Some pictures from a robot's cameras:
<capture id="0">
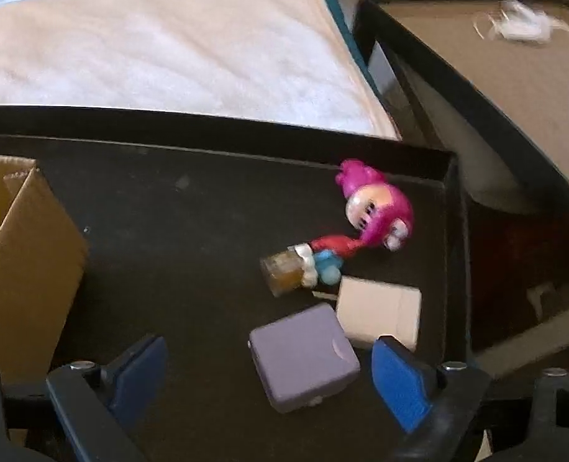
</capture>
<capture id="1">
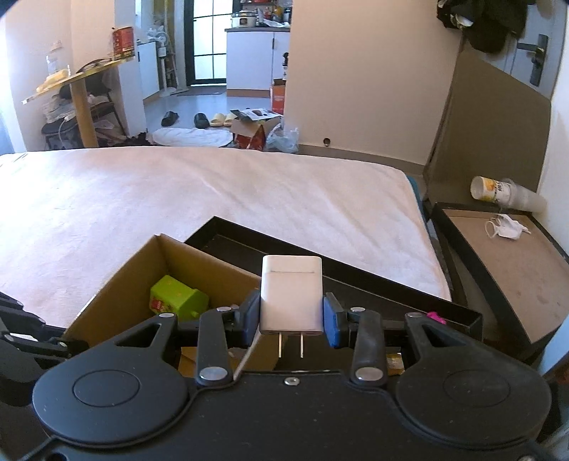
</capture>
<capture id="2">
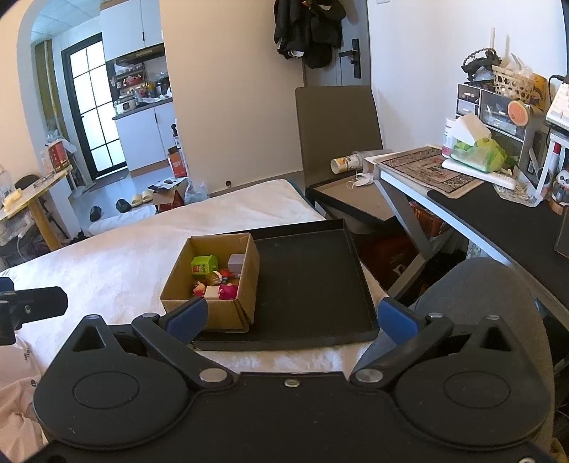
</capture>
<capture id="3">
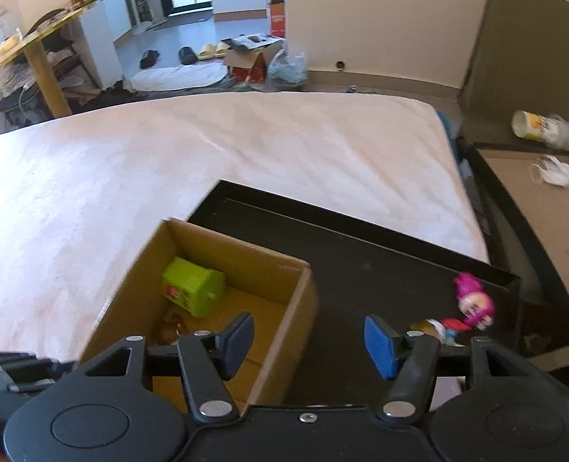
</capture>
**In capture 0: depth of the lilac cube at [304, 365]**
The lilac cube at [304, 365] sits about 208 mm away.

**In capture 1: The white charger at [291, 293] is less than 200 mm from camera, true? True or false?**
True.

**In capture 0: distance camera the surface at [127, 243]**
The surface at [127, 243] sits about 293 mm away.

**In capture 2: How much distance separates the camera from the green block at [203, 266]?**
The depth is 563 mm.

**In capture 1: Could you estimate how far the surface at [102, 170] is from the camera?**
Roughly 542 mm from the viewpoint.

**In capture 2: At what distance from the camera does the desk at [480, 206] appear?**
About 353 mm from the camera.

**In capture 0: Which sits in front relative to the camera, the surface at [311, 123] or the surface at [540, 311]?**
The surface at [311, 123] is nearer the lens.

